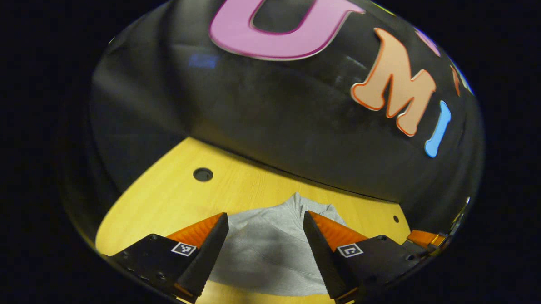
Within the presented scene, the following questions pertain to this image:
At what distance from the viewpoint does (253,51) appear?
0.709 ft

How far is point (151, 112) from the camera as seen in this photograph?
0.975 ft

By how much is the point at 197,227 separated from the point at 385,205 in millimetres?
758

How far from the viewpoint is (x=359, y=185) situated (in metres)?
0.419

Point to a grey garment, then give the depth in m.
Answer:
(268, 252), 0.220 m

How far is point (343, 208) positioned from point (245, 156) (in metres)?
0.375

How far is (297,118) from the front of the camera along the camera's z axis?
320 mm

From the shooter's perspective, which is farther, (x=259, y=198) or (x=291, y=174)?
(x=291, y=174)

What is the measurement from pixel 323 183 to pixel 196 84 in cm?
48.1

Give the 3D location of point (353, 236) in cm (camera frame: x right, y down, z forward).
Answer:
(6.4, 7.3, 7.9)

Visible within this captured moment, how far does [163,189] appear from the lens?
262 mm

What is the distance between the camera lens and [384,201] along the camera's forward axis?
1.677ft

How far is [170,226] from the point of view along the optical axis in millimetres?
201

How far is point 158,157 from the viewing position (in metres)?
0.394

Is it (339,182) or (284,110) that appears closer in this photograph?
(284,110)

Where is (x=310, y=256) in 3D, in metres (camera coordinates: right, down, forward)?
(0.085, 0.250, 0.224)

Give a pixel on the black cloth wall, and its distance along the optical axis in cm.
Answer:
(295, 125), 33.2 cm

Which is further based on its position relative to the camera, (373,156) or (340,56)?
(373,156)

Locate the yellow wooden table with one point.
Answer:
(168, 197)

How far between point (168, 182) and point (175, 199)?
60 mm
